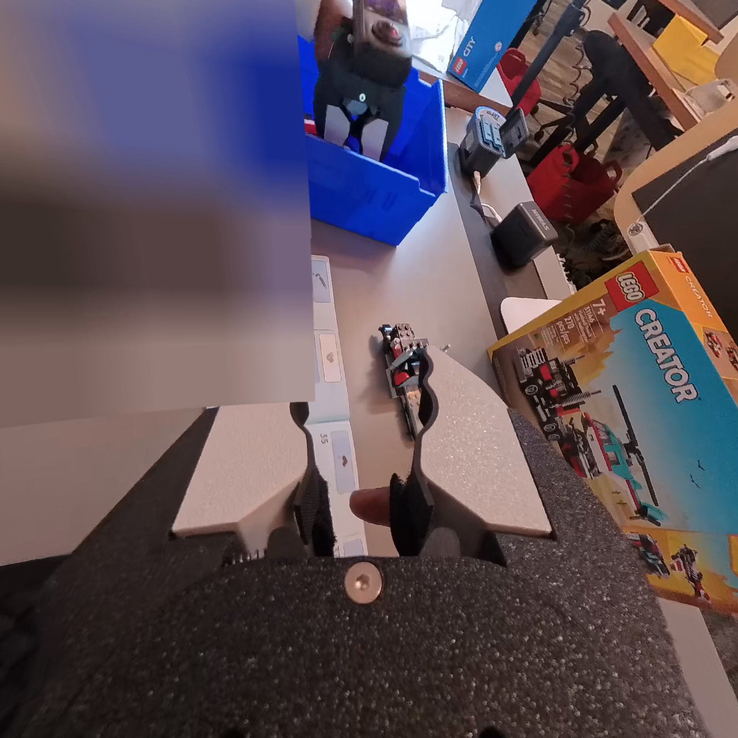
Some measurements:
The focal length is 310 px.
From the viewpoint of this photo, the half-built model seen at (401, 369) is 0.304 m away.
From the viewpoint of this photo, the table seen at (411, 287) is 0.400 m away.
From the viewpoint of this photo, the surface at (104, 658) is 0.045 m away.
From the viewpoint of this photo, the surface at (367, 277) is 0.379 m away.
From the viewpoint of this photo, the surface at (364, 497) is 0.114 m away.
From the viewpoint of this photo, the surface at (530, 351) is 0.345 m away.
